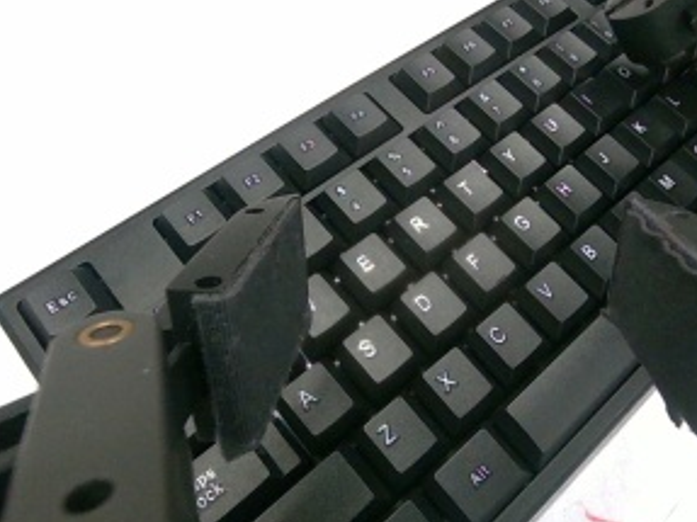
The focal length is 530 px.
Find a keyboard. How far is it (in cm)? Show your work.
Location: (465, 168)
Edge pixels: (399, 58), (618, 422)
Apparent span = √((618 - 399)² + (422 - 58)²) = 425 px
Real span ≈ 13.1 cm
Depth = focal length · real span / apparent span = 530 · 13.1 / 425 = 16.3 cm
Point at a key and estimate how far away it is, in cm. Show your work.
Location: (479, 479)
Edge pixels: (445, 513), (509, 454)
Apparent span = √((509 - 445)² + (513 - 454)²) = 87 px
Real span ≈ 2.0 cm
Depth = focal length · real span / apparent span = 530 · 2.0 / 87 = 12.2 cm
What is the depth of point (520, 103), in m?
0.174
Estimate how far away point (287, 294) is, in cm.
10.1
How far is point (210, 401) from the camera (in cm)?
8.0
